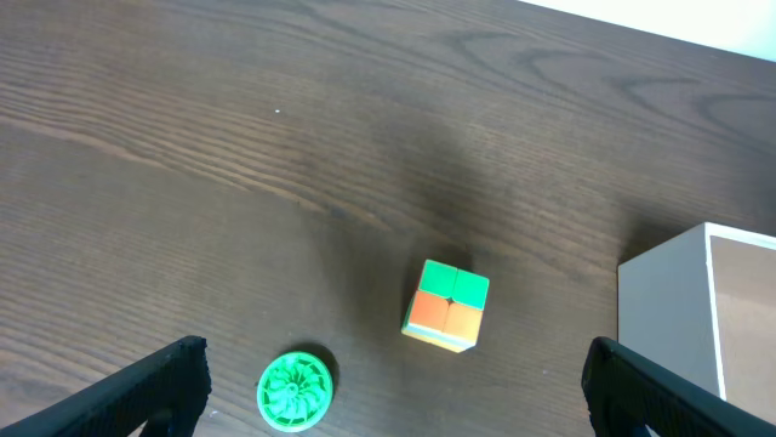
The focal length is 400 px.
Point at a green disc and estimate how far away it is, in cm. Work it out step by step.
Location: (295, 390)
Opposite edges: (257, 392), (332, 392)
Span in the image = 332 − 257 = 75 px
Actual span ≈ 5.2 cm
Distance from the camera = focal length × actual span / span in the image = 400 × 5.2 / 75 = 27.7 cm
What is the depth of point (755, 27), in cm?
44.0
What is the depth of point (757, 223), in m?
0.383
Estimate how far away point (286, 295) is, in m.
0.322
